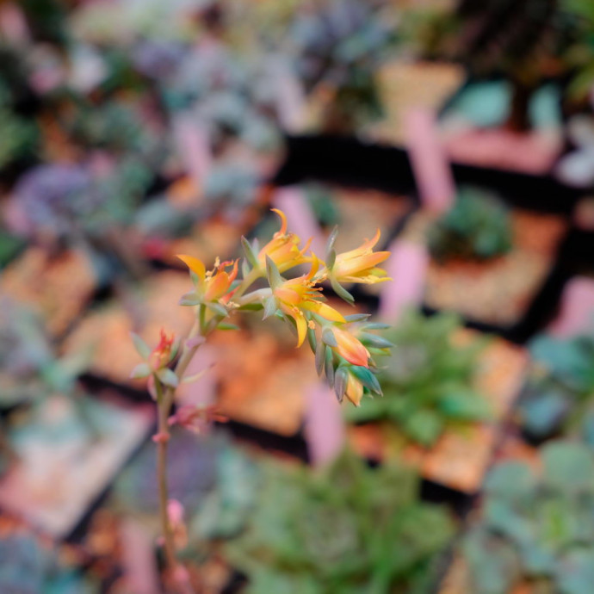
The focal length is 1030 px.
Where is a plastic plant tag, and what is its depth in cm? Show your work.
Position in the image: (429, 161)
Opposite edges: (415, 108), (442, 212)
Apparent size = √((442 − 415)² + (212 − 108)²) = 107 px
Physical size ≈ 5.9 cm
Distance = focal length × physical size ÷ apparent size = 1030 × 5.9 ÷ 107 = 56.8 cm
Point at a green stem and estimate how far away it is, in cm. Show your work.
Position in the image: (163, 477)
Opposite edges: (157, 379), (172, 570)
Apparent size = √((172 − 157)² + (570 − 379)²) = 192 px
Physical size ≈ 5.7 cm
Distance = focal length × physical size ÷ apparent size = 1030 × 5.7 ÷ 192 = 30.6 cm
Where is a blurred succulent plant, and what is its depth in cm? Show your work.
Position in the image: (77, 199)
Opposite edges: (12, 213), (151, 182)
Apparent size = √((151 − 12)² + (213 − 182)²) = 142 px
Physical size ≈ 7.5 cm
Distance = focal length × physical size ÷ apparent size = 1030 × 7.5 ÷ 142 = 54.4 cm
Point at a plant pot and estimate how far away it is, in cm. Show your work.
Position in the image: (497, 275)
Opposite edges: (424, 296), (559, 246)
Apparent size = √((559 − 424)² + (296 − 246)²) = 144 px
Physical size ≈ 7.7 cm
Distance = focal length × physical size ÷ apparent size = 1030 × 7.7 ÷ 144 = 55.1 cm
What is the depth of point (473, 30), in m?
0.577
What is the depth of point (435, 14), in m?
0.658
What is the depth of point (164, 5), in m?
0.780
